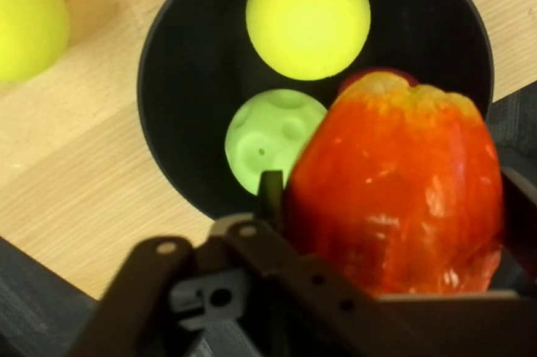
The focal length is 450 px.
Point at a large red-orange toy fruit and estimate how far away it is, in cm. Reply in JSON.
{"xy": [394, 200], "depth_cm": 12.2}
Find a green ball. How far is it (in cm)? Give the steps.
Location: (274, 124)
Opposite edges: (240, 183), (294, 91)
Span in the image = sqrt((294 - 240)^2 + (183 - 91)^2) = 107 px
Actual span: about 5.9 cm
Depth = focal length * actual span / span in the image = 450 * 5.9 / 107 = 24.8 cm
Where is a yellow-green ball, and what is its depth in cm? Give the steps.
Location: (306, 7)
Opposite edges: (246, 18), (370, 18)
Span in the image = 370 - 246 = 124 px
Actual span: about 5.8 cm
Depth = focal length * actual span / span in the image = 450 * 5.8 / 124 = 21.0 cm
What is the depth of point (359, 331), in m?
0.08
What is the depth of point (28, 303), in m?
1.59
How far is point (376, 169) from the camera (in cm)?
12.5
